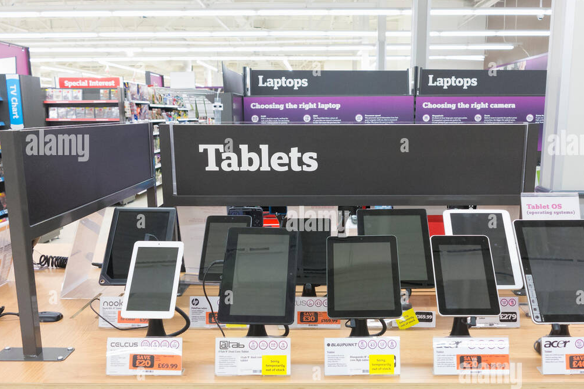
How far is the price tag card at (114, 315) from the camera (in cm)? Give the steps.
Opposite edges: (98, 320), (148, 322)
True span ≈ 16.7 cm
Span in the image = √((148 − 98)² + (322 − 320)²) = 50 px
Focal length ≈ 540 px
Depth = focal length × true span ÷ span in the image = 540 × 16.7 ÷ 50 = 180.4 cm
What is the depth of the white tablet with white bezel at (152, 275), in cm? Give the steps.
Opposite edges: (158, 241), (146, 319)
True span ≈ 23.2 cm
Span in the image = √((158 − 146)² + (319 − 241)²) = 79 px
Depth = focal length × true span ÷ span in the image = 540 × 23.2 ÷ 79 = 158.6 cm
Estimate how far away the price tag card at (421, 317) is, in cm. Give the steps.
Opposite edges: (388, 321), (435, 321)
True span ≈ 15.5 cm
Span in the image = 435 − 388 = 47 px
Depth = focal length × true span ÷ span in the image = 540 × 15.5 ÷ 47 = 178.1 cm
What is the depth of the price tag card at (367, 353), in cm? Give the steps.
Opposite edges: (324, 356), (400, 355)
True span ≈ 19.9 cm
Span in the image = √((400 − 324)² + (356 − 355)²) = 76 px
Depth = focal length × true span ÷ span in the image = 540 × 19.9 ÷ 76 = 141.4 cm
